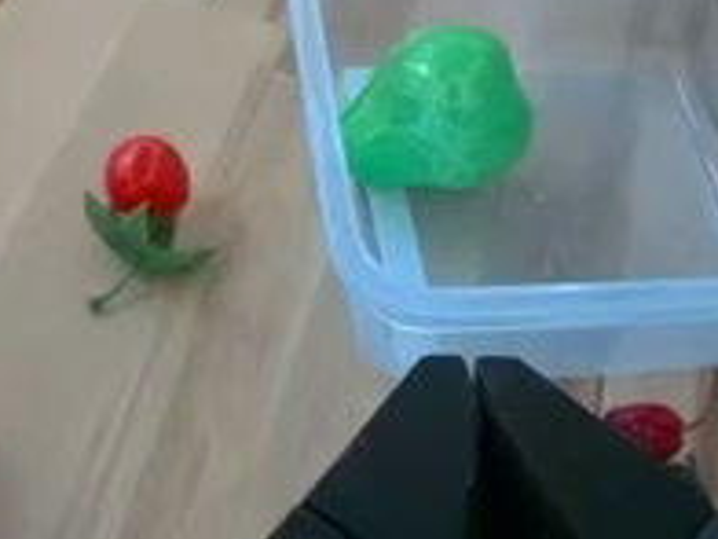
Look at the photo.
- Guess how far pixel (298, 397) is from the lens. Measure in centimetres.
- 33cm from the camera.
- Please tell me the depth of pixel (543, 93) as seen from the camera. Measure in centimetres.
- 41cm, roughly.
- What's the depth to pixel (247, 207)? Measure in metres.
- I'd say 0.36m.
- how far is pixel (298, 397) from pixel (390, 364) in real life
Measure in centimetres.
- That's roughly 3cm.
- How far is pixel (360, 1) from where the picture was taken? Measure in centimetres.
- I'd estimate 38cm.
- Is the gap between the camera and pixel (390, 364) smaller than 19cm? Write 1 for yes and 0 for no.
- 0
